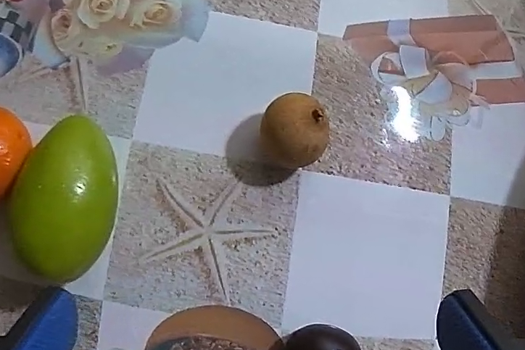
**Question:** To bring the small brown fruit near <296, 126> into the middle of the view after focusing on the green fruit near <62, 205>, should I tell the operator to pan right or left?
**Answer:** right

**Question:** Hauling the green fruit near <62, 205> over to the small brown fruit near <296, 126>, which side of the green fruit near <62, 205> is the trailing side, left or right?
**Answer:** left

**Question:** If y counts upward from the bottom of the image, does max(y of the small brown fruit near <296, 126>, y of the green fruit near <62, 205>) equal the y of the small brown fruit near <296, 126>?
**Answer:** yes

